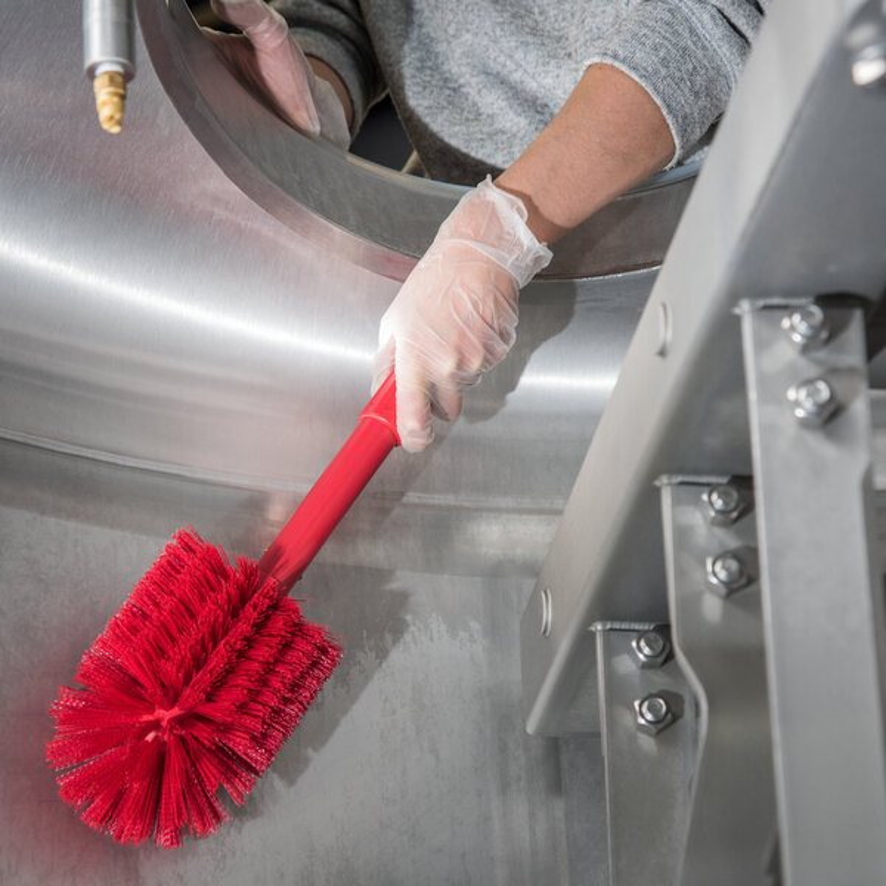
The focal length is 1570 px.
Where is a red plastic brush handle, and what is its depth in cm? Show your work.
Position in the image: (335, 490)
Opposite edges: (276, 579), (392, 372)
Span in the image = √((392 - 276)² + (579 - 372)²) = 237 px
True span ≈ 14.1 cm
Depth = focal length · true span / span in the image = 1570 · 14.1 / 237 = 93.4 cm
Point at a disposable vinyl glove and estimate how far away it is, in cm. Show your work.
Position in the image: (457, 310)
Opposite edges: (400, 440), (510, 195)
Span in the image = √((510 - 400)² + (440 - 195)²) = 269 px
True span ≈ 16.7 cm
Depth = focal length · true span / span in the image = 1570 · 16.7 / 269 = 97.5 cm
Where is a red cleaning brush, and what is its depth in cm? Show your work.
Position in the image: (205, 666)
Opposite edges: (90, 826), (392, 374)
Span in the image = √((392 - 90)² + (826 - 374)²) = 544 px
True span ≈ 30.6 cm
Depth = focal length · true span / span in the image = 1570 · 30.6 / 544 = 88.3 cm
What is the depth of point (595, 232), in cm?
110.1
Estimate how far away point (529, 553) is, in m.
1.00
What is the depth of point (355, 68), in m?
1.26
